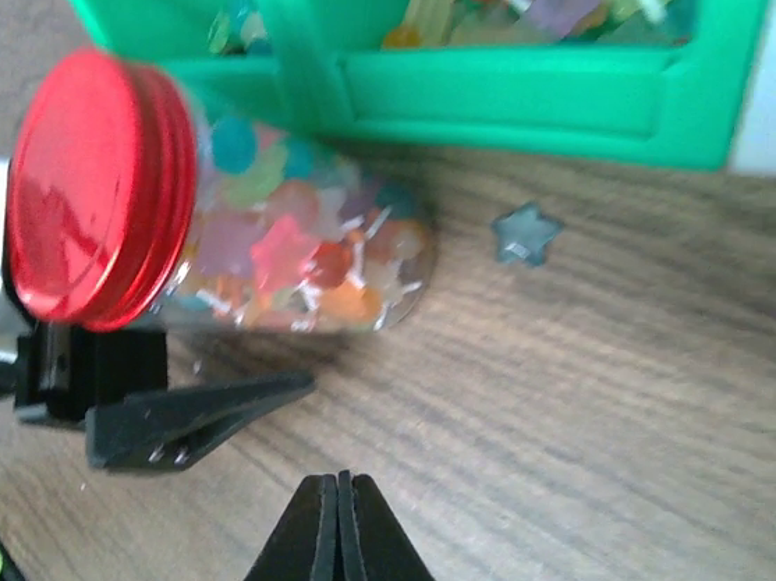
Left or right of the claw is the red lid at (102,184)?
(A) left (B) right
A
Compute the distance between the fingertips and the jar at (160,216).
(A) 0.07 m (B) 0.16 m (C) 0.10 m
A
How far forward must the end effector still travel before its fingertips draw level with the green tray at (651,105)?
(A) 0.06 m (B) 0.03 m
A
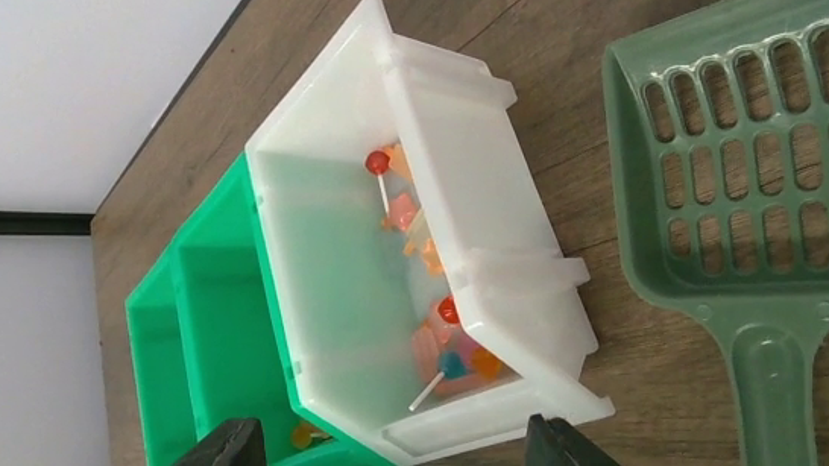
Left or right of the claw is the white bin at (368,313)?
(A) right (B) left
B
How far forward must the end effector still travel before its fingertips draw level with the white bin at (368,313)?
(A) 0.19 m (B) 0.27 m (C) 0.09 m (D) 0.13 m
A
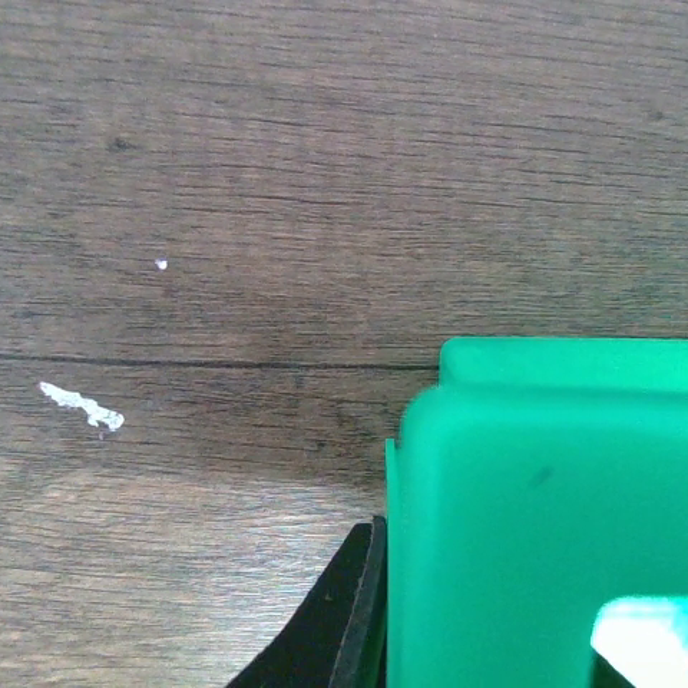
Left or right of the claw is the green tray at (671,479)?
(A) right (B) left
A
